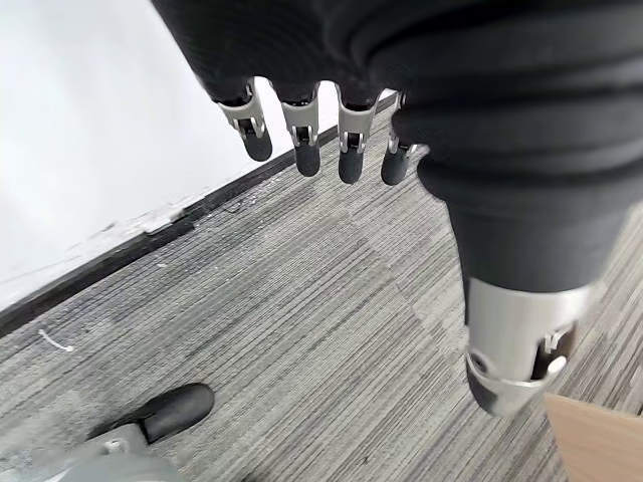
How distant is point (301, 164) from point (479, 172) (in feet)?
0.466

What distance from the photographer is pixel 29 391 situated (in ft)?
1.499

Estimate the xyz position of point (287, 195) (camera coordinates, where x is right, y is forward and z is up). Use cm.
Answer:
(-8.2, 62.9, 12.7)

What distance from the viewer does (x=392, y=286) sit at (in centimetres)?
68.3

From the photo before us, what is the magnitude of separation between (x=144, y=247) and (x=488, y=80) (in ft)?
1.916

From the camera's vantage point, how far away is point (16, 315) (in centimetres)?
45.9

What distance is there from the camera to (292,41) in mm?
74

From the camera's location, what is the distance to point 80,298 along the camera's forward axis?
493 mm

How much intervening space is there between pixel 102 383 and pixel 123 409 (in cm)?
5.1

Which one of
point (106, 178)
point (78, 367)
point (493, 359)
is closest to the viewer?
point (493, 359)

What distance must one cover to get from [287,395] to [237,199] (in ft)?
1.234

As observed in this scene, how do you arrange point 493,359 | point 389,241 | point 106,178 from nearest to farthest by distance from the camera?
point 493,359, point 106,178, point 389,241

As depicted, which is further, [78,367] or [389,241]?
[389,241]

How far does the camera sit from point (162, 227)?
1.749 feet

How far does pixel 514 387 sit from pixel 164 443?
58.2cm

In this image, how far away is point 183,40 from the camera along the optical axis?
7.8 cm

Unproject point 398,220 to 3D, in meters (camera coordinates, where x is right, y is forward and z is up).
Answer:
(0.157, 0.710, 0.087)

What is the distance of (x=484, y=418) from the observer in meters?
0.718

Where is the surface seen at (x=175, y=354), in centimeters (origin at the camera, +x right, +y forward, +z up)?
(-25.6, 52.9, -16.1)

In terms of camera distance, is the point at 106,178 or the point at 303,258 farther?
the point at 303,258

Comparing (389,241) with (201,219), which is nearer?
(201,219)

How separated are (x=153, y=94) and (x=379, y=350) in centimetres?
56.8

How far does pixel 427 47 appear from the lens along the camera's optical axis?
5.7 centimetres
